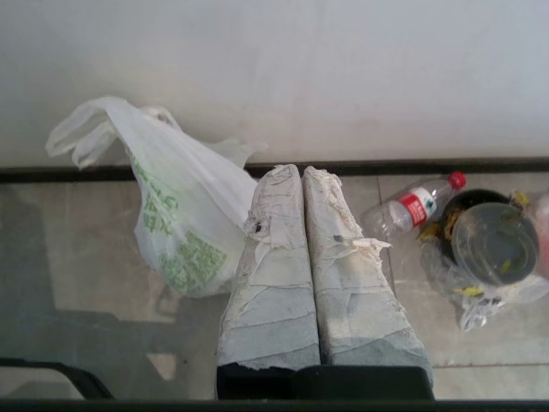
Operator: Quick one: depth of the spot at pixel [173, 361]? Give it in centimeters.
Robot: ~64.3 cm
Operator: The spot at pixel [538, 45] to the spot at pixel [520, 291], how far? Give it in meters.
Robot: ~0.407 m
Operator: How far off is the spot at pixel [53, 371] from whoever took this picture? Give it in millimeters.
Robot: ~429 mm
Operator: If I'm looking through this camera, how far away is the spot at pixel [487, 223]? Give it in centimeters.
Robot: ~67.6 cm
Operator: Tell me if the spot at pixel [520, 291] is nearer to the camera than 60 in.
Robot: yep
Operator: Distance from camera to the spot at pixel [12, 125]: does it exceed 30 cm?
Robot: yep
